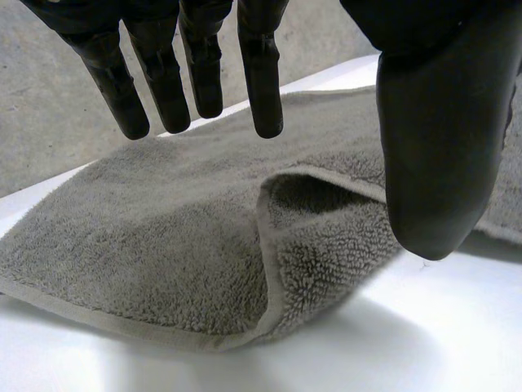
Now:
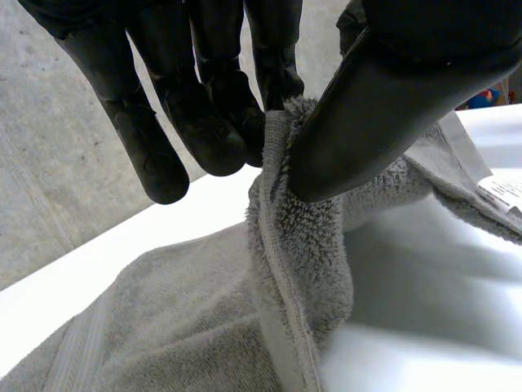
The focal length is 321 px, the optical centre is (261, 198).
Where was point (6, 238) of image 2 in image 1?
[90, 115]
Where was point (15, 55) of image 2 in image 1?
out of view
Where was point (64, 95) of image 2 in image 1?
out of view
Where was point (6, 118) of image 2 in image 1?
out of view
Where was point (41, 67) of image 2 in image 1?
out of view
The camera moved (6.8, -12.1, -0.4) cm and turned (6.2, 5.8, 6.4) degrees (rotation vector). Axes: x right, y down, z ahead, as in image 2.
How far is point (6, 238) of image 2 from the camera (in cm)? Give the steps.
In image 1: (90, 115)
Lens distortion: small
With the camera's turn undone = (90, 115) rotated by (-6.2, -5.8, -6.4) degrees = (43, 169)
Shift in y = 169 − 238 = -69 px
Pixels from centre = 169 − 198 = -29 px
Depth = (focal length × move down − pixels from centre × move ahead) ÷ shift = (321 × (-12.1) − (-29) × (-0.4)) ÷ (-69) = (-3884.1 − 11.6) ÷ (-69) = -3895.7 ÷ (-69) = 56.5 cm
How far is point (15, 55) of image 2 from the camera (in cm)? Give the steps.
In image 1: out of view, so can't triangulate
Estimated depth ≈ 54.4 cm
